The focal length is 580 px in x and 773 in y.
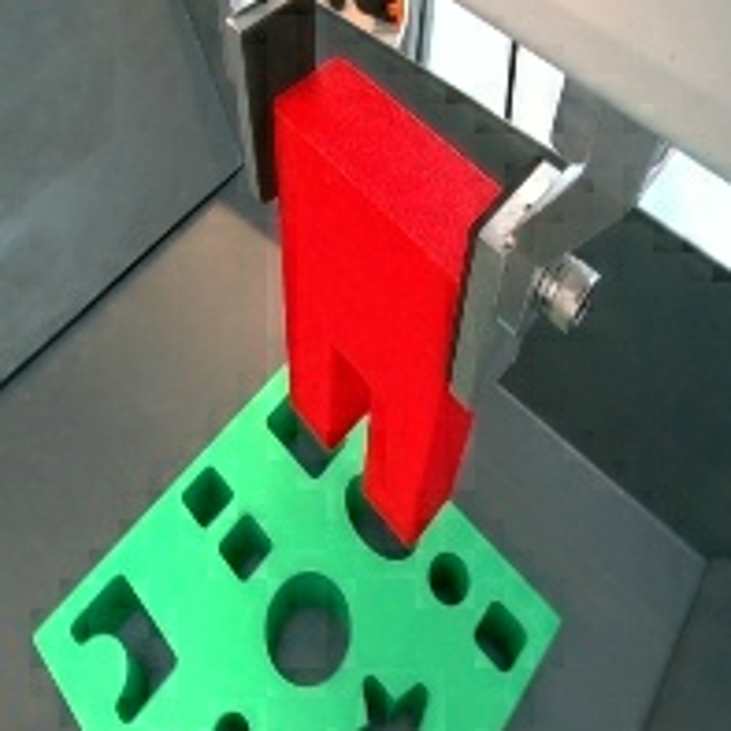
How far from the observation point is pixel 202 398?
473mm

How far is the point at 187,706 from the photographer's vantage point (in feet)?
1.069

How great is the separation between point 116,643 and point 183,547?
57 mm

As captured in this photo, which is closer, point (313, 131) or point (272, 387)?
point (313, 131)

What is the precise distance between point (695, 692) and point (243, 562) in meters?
0.305

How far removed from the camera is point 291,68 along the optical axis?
0.468 feet

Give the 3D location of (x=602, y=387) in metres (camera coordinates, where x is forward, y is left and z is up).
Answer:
(0.432, -0.175, -0.012)

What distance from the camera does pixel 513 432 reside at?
475 millimetres

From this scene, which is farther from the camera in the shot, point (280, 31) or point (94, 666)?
point (94, 666)

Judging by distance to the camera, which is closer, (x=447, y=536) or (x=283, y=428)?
(x=447, y=536)

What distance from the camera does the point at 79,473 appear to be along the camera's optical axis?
439 millimetres

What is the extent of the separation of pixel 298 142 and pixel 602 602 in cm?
37.2

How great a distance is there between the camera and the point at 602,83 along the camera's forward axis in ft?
0.234

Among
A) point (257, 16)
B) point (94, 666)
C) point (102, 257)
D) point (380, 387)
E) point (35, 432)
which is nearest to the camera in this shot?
point (257, 16)

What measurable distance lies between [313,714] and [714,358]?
297mm

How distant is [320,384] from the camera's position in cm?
19.2

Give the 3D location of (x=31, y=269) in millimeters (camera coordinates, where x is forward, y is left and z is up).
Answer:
(482, 285, 62)

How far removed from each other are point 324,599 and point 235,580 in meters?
0.063

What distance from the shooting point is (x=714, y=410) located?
1.264ft

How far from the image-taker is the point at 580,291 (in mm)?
106

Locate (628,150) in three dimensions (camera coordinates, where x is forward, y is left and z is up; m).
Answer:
(0.091, -0.041, 0.025)

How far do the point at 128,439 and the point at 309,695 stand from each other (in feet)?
0.730

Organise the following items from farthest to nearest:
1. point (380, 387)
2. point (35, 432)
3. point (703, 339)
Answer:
1. point (35, 432)
2. point (703, 339)
3. point (380, 387)
